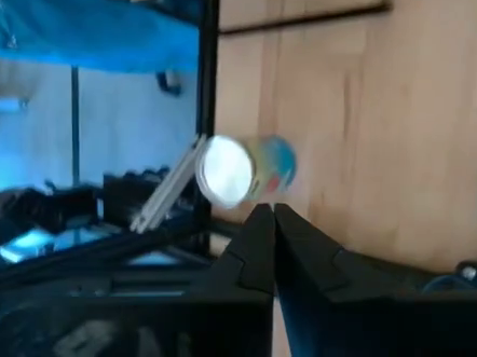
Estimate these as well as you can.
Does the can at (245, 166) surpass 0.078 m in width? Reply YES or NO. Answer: NO
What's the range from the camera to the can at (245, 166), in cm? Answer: 32.6 cm
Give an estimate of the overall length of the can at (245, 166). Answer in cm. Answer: 11.1 cm
